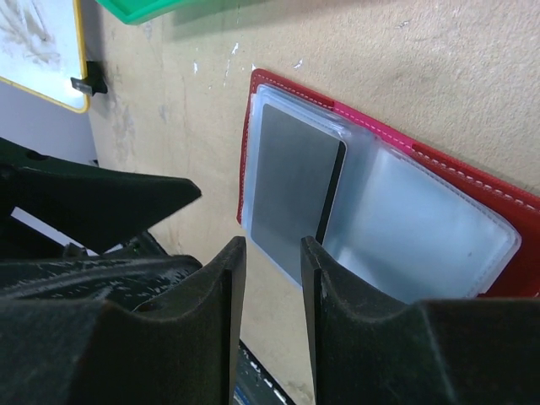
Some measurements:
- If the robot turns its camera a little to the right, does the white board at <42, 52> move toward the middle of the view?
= no
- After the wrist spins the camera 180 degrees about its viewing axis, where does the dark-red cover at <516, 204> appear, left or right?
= left
